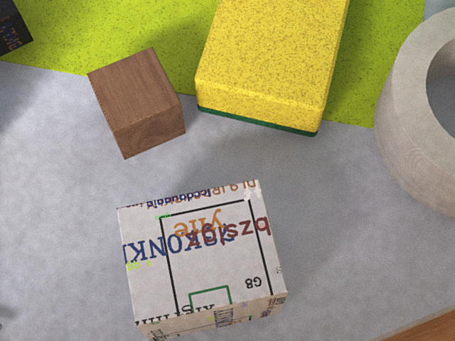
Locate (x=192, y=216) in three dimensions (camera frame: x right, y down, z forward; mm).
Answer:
(-16, 21, 303)

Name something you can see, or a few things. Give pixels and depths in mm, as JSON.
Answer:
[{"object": "box", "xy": [201, 261], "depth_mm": 295}]

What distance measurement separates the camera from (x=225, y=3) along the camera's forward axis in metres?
0.37

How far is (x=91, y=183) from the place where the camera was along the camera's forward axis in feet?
1.23

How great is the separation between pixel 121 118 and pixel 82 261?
8.2 cm

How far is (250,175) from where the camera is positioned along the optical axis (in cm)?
37.5

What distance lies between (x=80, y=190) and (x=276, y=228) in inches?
4.47

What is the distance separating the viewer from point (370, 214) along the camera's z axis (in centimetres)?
36.6

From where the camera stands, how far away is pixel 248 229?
0.30 m

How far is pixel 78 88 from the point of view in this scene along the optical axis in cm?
39.7

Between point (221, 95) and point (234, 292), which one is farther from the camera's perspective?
point (221, 95)

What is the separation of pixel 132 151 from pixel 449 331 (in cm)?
106.9

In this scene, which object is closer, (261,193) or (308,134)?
(261,193)

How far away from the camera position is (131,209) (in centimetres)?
30.4

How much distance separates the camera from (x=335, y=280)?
0.35m

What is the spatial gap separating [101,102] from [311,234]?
0.14 m

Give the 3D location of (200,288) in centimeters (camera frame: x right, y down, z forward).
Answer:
(-1.2, 5.3, 29.0)

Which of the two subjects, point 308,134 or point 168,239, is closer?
point 168,239
